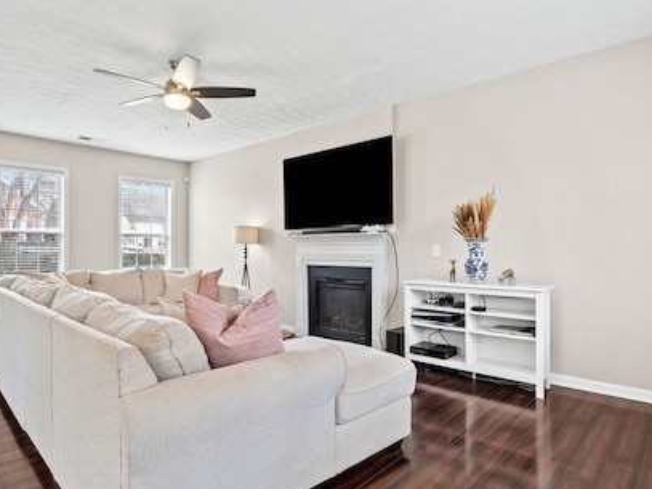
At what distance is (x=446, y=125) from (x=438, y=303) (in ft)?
5.67

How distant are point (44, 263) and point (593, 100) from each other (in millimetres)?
6627

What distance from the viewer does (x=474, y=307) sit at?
392 centimetres

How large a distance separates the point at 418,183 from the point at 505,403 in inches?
88.5

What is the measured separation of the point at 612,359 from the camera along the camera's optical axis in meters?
3.46

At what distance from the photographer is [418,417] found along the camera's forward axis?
9.69ft

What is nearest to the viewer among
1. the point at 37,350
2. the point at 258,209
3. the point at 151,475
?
the point at 151,475

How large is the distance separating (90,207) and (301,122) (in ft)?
11.4

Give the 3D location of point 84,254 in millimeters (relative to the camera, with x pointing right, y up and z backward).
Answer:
(-3591, -153, -6221)

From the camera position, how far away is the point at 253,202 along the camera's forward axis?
633 centimetres

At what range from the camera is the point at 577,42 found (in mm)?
3454

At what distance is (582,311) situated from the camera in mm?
3596

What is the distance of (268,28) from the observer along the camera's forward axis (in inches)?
122

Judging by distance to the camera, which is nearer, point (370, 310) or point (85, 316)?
point (85, 316)

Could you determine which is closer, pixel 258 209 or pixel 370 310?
pixel 370 310

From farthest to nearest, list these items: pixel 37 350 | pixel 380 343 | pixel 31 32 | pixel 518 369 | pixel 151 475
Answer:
pixel 380 343, pixel 518 369, pixel 31 32, pixel 37 350, pixel 151 475

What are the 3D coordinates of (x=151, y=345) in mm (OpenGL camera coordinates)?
(-635, -368, -1523)

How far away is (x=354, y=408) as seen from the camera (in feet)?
6.88

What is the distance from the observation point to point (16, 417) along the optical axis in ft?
8.57

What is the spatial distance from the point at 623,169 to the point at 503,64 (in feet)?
4.08

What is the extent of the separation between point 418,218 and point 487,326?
50.0 inches

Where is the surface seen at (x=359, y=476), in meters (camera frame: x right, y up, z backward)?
(0.16, -1.17, -2.14)

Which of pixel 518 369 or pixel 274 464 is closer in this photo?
pixel 274 464
